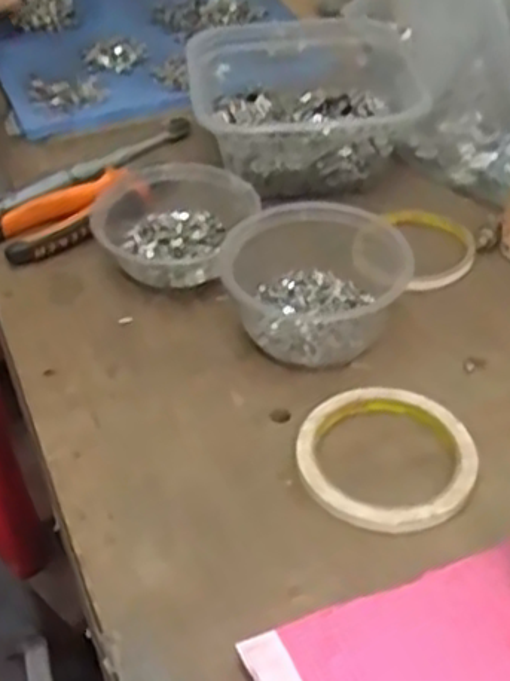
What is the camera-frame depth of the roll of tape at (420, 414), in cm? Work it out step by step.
Edge pixels: (295, 457), (479, 457)
True size across the line of sight ≈ 10.2 cm
Apparent size = 479 − 295 = 184 px
Focal length ≈ 920 px
Distance = focal length × true size / apparent size = 920 × 10.2 / 184 = 51.0 cm
